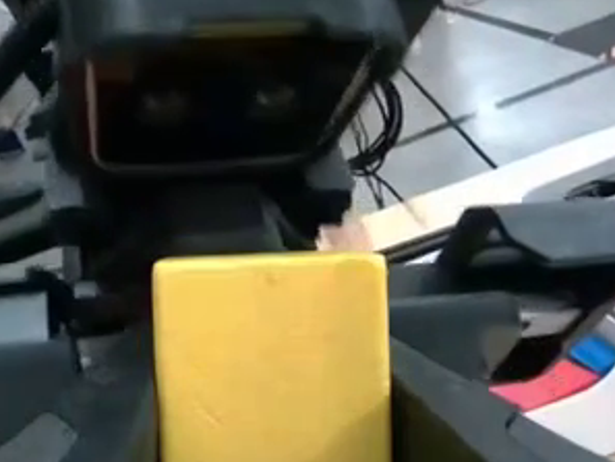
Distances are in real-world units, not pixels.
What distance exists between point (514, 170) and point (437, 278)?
23.42 inches

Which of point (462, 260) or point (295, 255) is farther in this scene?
point (462, 260)

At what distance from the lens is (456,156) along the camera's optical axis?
109.31 inches

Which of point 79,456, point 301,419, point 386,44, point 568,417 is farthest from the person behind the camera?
point 568,417

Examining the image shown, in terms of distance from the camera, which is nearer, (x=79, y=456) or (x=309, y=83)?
(x=79, y=456)

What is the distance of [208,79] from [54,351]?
0.050 metres

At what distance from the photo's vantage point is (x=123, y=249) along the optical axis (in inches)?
4.96

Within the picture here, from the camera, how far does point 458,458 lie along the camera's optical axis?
7.5cm

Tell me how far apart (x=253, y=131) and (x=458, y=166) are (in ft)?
8.741

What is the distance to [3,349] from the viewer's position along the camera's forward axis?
104mm

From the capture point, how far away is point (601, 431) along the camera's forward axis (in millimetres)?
386

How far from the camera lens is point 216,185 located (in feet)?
0.429

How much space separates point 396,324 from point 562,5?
421.4 cm

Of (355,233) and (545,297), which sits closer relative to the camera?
(545,297)

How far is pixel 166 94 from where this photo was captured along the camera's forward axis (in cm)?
10.2

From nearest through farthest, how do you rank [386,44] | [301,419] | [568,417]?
[301,419], [386,44], [568,417]

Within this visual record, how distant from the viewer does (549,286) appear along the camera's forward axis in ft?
0.498

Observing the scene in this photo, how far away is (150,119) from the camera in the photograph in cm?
10.7

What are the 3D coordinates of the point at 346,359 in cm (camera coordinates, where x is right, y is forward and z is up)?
(0.5, 8.5, -1.6)

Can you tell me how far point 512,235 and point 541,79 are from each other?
10.578 ft

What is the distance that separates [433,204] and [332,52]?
2.019 ft

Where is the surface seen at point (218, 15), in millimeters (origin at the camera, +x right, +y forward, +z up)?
(-13, 93, 30)

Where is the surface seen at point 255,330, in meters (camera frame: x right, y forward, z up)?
(-0.007, 0.083, -0.012)
